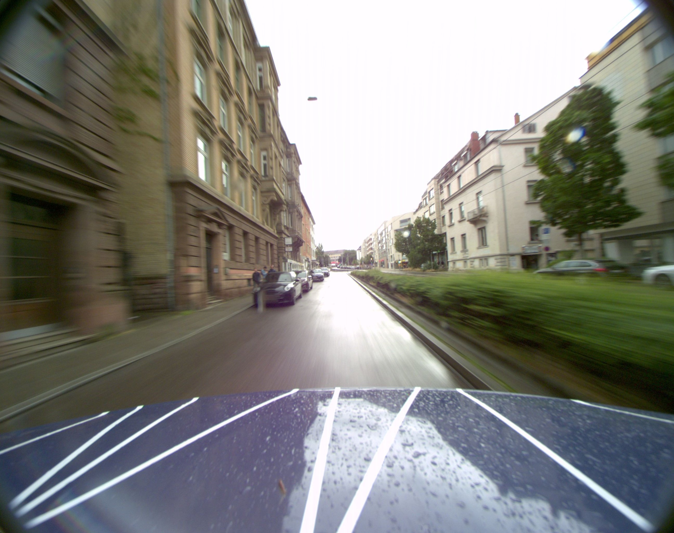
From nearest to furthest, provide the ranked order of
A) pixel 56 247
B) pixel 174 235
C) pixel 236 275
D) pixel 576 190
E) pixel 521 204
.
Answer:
1. pixel 56 247
2. pixel 174 235
3. pixel 236 275
4. pixel 576 190
5. pixel 521 204

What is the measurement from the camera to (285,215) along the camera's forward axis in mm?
27355

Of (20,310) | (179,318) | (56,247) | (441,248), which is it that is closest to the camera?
(20,310)

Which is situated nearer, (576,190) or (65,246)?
(65,246)

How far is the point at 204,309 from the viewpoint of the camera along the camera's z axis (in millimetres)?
9457

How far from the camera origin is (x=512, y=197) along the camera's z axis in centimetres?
2499

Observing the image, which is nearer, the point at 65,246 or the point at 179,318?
the point at 65,246

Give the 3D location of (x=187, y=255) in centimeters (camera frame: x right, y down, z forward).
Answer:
(-567, -49, 891)

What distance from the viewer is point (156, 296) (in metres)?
8.74

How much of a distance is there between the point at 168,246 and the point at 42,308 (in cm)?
431

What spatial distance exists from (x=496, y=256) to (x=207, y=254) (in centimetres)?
2773

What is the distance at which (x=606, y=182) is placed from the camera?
1561 cm

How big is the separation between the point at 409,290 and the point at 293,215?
2379 cm

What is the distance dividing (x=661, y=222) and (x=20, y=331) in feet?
94.5

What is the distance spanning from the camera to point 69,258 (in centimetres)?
507

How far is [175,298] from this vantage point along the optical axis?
8.62m

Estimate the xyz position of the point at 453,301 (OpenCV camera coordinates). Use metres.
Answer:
(2.35, 0.66, 4.83)

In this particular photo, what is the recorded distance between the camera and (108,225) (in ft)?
19.2

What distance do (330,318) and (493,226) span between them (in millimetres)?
25901

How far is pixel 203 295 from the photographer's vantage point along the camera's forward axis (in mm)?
9512

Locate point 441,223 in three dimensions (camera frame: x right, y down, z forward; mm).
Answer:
(20317, -9005, 46510)

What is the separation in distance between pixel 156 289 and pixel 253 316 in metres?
3.75

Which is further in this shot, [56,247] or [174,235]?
[174,235]
